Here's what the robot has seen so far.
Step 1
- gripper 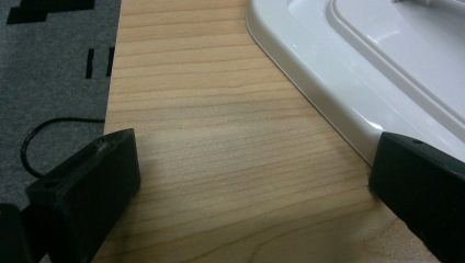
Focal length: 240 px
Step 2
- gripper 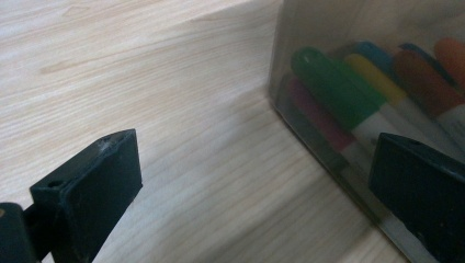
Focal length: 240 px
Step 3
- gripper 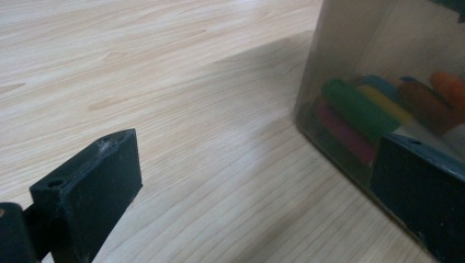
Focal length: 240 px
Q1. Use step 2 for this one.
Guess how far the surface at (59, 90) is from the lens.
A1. 16 cm.

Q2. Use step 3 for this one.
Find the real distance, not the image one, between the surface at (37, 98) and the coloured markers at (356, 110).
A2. 23 cm.

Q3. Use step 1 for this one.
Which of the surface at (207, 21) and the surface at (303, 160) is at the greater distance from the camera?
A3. The surface at (207, 21).

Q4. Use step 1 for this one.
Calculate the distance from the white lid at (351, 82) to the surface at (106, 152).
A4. 10 cm.

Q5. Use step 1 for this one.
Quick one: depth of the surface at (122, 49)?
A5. 13 cm.

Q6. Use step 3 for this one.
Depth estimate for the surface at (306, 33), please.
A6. 29 cm.

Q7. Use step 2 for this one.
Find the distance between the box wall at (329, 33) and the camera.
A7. 9 cm.

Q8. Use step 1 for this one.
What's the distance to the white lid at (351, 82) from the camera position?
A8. 10 cm.

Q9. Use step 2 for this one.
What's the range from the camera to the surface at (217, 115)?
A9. 16 cm.

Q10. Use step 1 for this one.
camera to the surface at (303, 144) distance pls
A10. 11 cm.

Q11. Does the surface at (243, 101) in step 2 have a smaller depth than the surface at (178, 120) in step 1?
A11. No.

